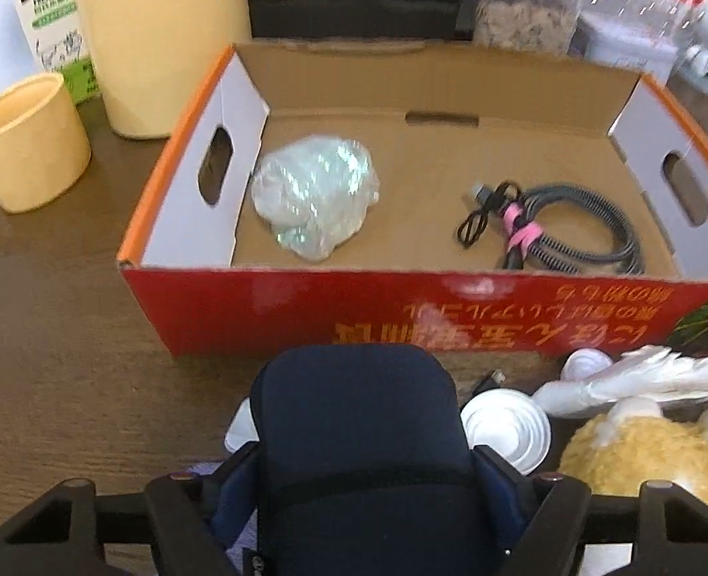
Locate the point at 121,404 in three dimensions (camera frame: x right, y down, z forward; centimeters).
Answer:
(-11.8, 5.6, 22.6)

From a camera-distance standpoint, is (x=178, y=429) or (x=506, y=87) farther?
(x=506, y=87)

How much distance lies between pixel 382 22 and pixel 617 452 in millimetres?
429

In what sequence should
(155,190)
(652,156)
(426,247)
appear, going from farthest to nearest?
(652,156) > (426,247) > (155,190)

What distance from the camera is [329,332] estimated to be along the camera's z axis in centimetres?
21.8

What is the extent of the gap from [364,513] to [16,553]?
8.3 centimetres

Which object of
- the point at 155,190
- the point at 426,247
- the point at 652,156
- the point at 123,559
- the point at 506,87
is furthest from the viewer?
the point at 506,87

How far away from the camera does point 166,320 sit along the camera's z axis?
21.3cm

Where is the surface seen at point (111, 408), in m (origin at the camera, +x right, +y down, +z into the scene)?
(-0.124, 0.059, 0.224)

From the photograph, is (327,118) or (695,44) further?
(695,44)

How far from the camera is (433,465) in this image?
4.88 inches

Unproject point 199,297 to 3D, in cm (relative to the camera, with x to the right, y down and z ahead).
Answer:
(-6.4, 0.3, 19.8)

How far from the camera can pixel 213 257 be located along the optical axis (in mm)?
259

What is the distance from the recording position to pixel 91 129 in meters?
0.398

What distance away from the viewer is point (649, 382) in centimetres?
15.7

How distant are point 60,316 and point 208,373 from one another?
0.112 m

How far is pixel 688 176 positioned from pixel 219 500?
33.4cm

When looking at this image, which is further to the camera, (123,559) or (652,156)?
(652,156)

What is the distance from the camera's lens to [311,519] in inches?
4.50

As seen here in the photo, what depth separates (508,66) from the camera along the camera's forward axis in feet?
1.098

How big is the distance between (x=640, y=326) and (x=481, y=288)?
0.302 ft

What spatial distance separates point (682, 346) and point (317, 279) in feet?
0.646

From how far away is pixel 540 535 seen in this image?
73 millimetres
